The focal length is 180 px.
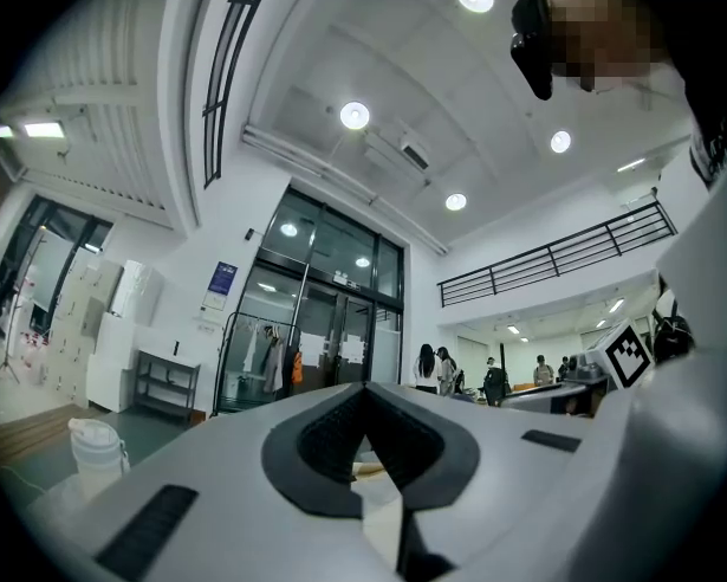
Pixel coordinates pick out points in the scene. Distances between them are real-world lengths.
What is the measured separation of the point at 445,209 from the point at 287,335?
533.6cm

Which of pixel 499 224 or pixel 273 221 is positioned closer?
pixel 273 221

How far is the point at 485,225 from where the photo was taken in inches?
176.18

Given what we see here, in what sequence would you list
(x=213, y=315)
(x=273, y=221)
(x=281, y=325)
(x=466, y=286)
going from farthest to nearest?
(x=466, y=286)
(x=273, y=221)
(x=281, y=325)
(x=213, y=315)

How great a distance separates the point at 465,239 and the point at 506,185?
77.96 inches

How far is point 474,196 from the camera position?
4.295 metres

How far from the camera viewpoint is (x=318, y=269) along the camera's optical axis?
10.732 feet

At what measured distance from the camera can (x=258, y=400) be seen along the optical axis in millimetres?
2156

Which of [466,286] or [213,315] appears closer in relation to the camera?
[213,315]

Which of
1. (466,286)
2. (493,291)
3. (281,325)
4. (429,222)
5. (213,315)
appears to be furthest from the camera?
(429,222)

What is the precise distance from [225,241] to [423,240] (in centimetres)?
482.4

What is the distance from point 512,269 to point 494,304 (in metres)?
0.969

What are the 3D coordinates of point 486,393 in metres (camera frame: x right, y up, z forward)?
(1.052, -0.868, 1.214)

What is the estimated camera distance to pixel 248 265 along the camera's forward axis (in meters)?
2.367

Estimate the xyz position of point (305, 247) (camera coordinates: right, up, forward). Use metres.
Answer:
(-1.127, 0.847, 3.350)

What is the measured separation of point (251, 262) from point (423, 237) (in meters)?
4.386

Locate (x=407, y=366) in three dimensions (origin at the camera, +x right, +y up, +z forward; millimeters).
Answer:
(980, -1680, 3738)

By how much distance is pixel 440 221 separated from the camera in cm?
530.8

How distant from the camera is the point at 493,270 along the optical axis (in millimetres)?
3885

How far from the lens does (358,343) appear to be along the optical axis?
3447 millimetres

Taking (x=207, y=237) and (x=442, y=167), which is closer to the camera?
(x=207, y=237)

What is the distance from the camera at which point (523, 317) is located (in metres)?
3.512

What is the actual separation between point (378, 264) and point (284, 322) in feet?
8.773
